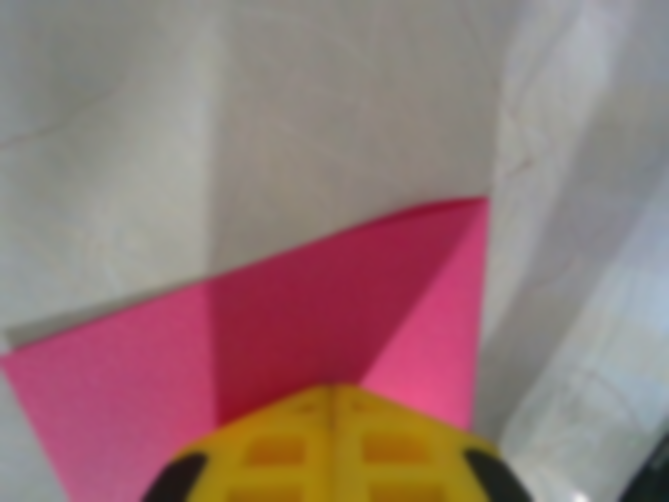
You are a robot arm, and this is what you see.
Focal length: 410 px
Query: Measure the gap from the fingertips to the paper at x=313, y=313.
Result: 2.5 cm
